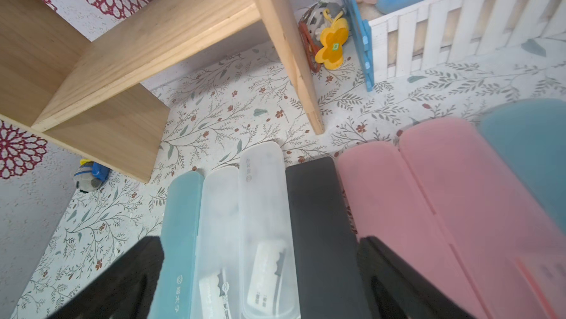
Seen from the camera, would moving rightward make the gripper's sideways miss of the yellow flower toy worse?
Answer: No.
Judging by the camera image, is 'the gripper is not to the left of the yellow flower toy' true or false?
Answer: False.
